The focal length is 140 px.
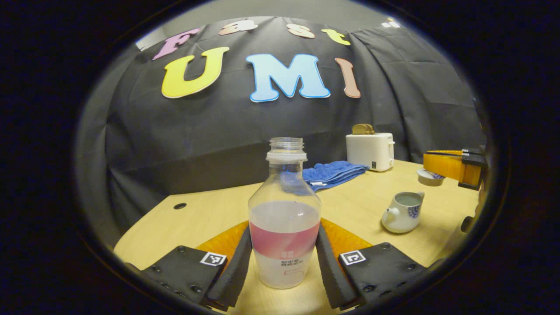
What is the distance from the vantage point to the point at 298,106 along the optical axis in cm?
56.9

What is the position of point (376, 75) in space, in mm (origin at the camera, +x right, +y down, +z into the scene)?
(714, -724, 677)

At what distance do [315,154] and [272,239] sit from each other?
57.1cm

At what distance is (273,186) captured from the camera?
10.2 cm

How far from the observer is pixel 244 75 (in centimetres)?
49.1

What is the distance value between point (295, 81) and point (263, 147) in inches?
14.77

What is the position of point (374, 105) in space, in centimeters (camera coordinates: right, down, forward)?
(60.2, -40.3, 69.2)

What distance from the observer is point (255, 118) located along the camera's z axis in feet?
1.76

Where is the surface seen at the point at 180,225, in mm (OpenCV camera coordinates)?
(-281, 208, 275)

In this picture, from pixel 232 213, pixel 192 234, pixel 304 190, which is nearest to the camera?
pixel 304 190

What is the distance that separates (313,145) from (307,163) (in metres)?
0.09

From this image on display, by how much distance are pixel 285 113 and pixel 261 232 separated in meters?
0.55

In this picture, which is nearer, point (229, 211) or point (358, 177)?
point (229, 211)

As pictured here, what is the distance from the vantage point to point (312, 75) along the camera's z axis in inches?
21.90

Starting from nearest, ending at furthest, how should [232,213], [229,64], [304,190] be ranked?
[304,190]
[232,213]
[229,64]

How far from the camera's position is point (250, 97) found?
1.685 ft

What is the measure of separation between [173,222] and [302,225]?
42.8 centimetres

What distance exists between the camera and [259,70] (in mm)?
496

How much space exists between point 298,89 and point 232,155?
0.44 meters

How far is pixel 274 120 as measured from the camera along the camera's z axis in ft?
1.82

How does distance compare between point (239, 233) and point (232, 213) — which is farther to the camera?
point (232, 213)

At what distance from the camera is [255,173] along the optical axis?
1.891 feet
